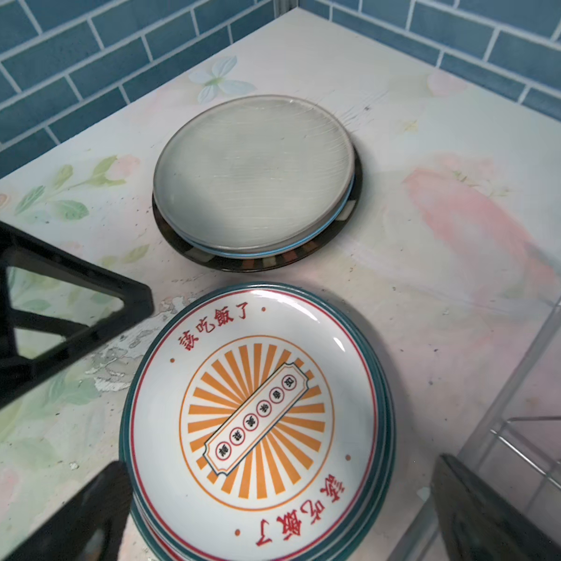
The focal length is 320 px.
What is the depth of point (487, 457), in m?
0.226
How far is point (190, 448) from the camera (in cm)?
23.0
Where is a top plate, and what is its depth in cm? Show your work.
Location: (255, 166)
Opposite edges: (154, 174), (352, 174)
Size in pixels = 352 - 154 = 198 px
Physical size ≈ 20.3 cm
Depth = focal length × physical size / size in pixels = 320 × 20.3 / 198 = 32.8 cm
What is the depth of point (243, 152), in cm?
35.2
